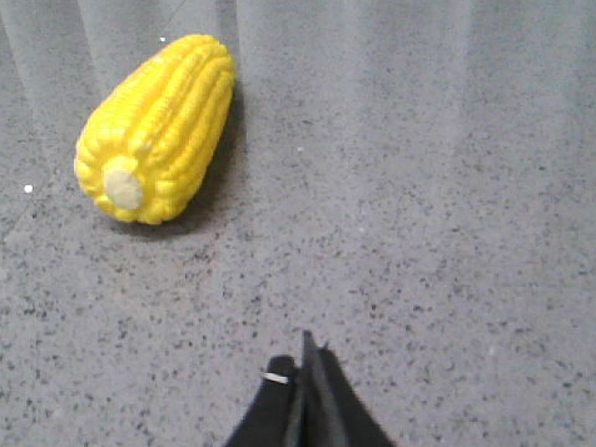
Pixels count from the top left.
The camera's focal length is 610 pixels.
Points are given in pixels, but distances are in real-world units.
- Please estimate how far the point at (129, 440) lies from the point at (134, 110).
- about 12.7 cm
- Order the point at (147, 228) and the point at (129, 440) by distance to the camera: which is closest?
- the point at (129, 440)
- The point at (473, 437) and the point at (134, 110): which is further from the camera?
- the point at (134, 110)
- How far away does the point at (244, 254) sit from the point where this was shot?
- about 24.2 cm
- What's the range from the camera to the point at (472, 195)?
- about 27.6 cm
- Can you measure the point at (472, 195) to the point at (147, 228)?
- about 14.3 cm
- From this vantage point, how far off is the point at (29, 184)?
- about 29.3 cm
